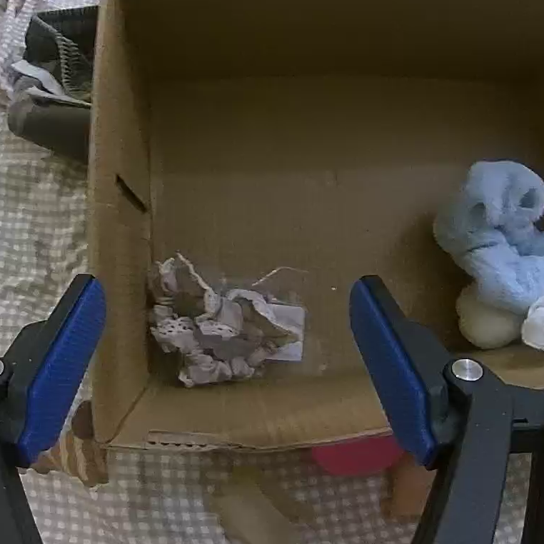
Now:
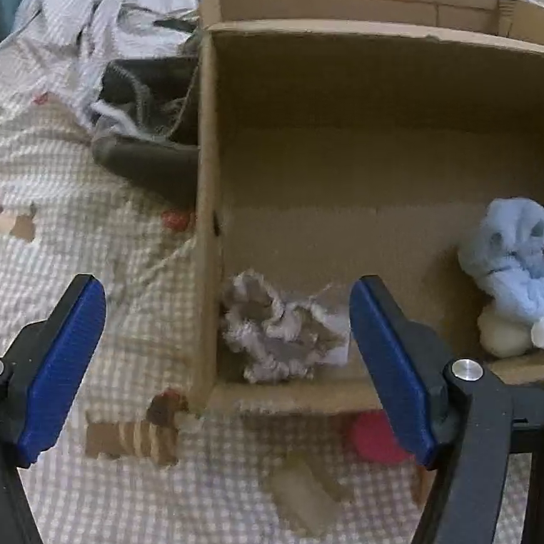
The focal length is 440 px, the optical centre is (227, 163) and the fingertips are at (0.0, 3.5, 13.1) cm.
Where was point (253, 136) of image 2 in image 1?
[184, 90]
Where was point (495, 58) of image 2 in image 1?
out of view
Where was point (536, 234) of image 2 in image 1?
[526, 204]
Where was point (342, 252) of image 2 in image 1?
[295, 228]
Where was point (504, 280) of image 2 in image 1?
[488, 259]
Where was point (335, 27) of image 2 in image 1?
out of view
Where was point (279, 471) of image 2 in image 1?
[225, 488]
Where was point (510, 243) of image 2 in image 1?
[495, 214]
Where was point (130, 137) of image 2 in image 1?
[49, 98]
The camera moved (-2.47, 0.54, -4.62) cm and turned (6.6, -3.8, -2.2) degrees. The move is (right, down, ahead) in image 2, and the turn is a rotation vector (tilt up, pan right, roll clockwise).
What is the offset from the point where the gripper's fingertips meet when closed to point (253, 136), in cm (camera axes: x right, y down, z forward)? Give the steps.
In image 1: (184, 90)
Lens distortion: small
With the camera's turn undone = (184, 90) rotated by (-6.6, 3.8, 2.2) degrees = (216, 141)
Shift in x = 216 - 253 = -37 px
Pixels from centre = 216 - 227 = -11 px
Depth = (focal length × move right - pixels from centre × move ahead) / shift = (440 × (-2.47) - (-11) × (-4.62)) / (-37) = (-1086.8 - 50.82) / (-37) = -1137.62 / (-37) = 30.7 cm
Right of the camera = (x - centre x) × depth / focal length = (253 - 227) × 30.7 / 440 = 1.8 cm
Down from the camera = (y - centre y) × depth / focal length = (136 - 163) × 30.7 / 440 = -1.9 cm
From the fingertips = (right, down, depth) - fingertips = (1.8, -1.9, 30.7) - (0.0, 3.5, 13.1) = (1.8, -5.4, 17.6) cm
Between the fingers? no
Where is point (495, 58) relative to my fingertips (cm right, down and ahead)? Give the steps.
In image 1: out of view, so can't triangulate
Depth ≈ 22.4 cm
Right of the camera ≈ 16.1 cm
Down from the camera ≈ -6.3 cm
From the fingertips = (right, down, depth) - fingertips = (16.1, -6.3, 22.4) - (0.0, 3.5, 13.1) = (16.1, -9.8, 9.3) cm
Between the fingers? no
